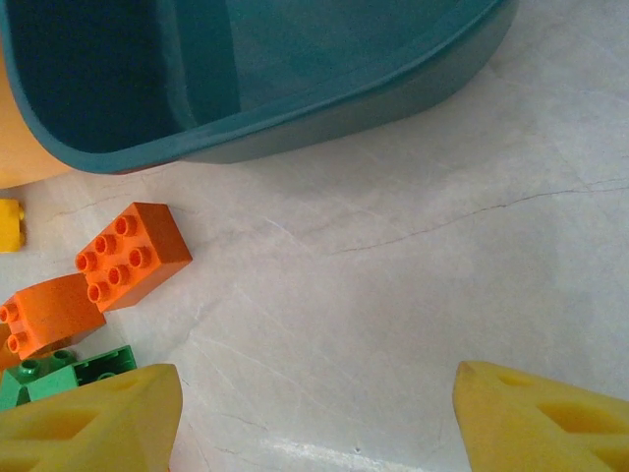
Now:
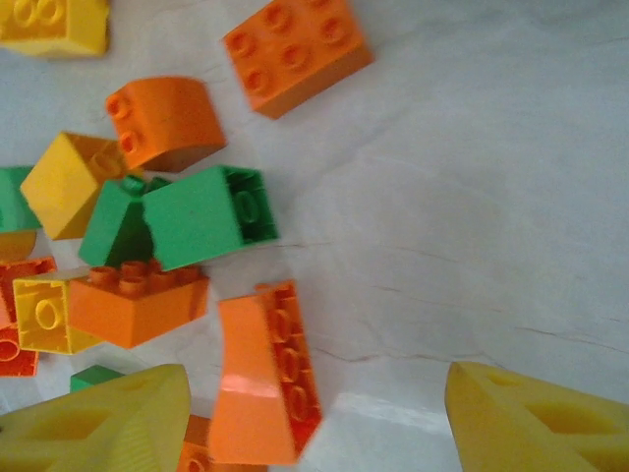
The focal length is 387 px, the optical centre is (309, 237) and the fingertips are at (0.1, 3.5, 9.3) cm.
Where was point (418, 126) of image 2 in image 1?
[226, 314]
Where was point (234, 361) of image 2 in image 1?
out of view
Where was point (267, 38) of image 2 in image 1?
[101, 259]
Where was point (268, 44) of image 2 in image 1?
[102, 264]
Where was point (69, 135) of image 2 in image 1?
out of view
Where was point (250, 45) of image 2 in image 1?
[91, 263]
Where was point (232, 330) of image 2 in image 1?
out of view
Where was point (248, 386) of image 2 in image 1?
out of view
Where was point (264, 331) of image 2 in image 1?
out of view
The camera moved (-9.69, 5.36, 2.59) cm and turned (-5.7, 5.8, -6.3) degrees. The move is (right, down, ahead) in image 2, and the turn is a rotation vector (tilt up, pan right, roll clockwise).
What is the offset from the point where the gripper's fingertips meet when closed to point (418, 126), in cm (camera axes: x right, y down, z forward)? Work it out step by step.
In image 1: (226, 314)
Lens distortion: small
Corrected for the turn = (226, 314) rotated by (5.7, -5.8, 6.3) degrees = (179, 264)
Shift in x = 179 - 418 = -239 px
Pixels from centre = 179 - 309 = -130 px
Depth = (focal length * move right - pixels from centre * move ahead) / shift = (387 * (-9.69) - (-130) * 2.59) / (-239) = (-3750.03 - (-336.7)) / (-239) = -3413.33 / (-239) = 14.3 cm
Right of the camera = (x - centre x) * depth / focal length = (418 - 309) * 14.3 / 387 = 4.0 cm
Down from the camera = (y - centre y) * depth / focal length = (126 - 237) * 14.3 / 387 = -4.1 cm
Offset = (right, down, depth) - fingertips = (4.0, -4.1, 14.3) - (0.1, 3.5, 9.3) = (3.9, -7.6, 5.0) cm
Is that point where the fingertips would close? no
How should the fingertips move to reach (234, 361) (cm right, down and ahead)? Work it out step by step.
In image 1: out of view, so can't triangulate
Depth ≈ 14.2 cm
Right of the camera = (x - centre x) * depth / focal length = (234 - 309) * 14.2 / 387 = -2.8 cm
Down from the camera = (y - centre y) * depth / focal length = (361 - 237) * 14.2 / 387 = 4.5 cm
Offset = (right, down, depth) - fingertips = (-2.8, 4.5, 14.2) - (0.1, 3.5, 9.3) = (-2.9, 1.0, 4.9) cm
Is that point where the fingertips would close? no
